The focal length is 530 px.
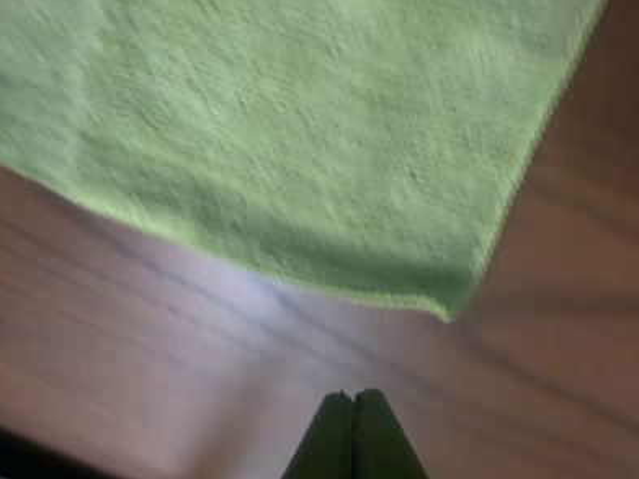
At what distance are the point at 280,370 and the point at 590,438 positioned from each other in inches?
5.01

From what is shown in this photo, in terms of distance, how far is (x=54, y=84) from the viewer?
204 millimetres

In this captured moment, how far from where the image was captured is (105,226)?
0.223m

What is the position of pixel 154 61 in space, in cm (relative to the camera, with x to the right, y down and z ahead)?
(-5.9, -6.4, 19.2)

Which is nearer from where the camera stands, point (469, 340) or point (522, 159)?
point (522, 159)

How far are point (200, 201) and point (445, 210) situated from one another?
0.093 metres

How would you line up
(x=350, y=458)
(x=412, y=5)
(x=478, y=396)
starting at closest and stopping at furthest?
(x=350, y=458) → (x=412, y=5) → (x=478, y=396)

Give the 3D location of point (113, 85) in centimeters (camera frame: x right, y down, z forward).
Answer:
(-7.6, -5.7, 19.9)

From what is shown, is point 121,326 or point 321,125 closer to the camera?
point 321,125

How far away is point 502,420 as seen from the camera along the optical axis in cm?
20.8

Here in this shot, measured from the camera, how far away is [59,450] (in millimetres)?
281

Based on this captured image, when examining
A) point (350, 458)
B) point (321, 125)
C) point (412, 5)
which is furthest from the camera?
point (321, 125)

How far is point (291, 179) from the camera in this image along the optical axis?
193 millimetres

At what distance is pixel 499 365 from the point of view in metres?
0.200

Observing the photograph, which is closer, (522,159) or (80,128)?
(522,159)

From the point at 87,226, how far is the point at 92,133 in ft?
0.134

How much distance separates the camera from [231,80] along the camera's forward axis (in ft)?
0.616

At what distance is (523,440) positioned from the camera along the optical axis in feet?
0.687

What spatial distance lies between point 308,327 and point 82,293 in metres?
0.103

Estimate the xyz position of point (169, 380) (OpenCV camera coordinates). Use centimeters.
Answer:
(-6.8, 6.4, 24.5)

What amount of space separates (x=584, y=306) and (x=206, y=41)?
0.531 ft

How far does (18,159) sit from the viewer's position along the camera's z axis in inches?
8.71

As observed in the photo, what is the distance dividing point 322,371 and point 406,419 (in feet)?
0.131
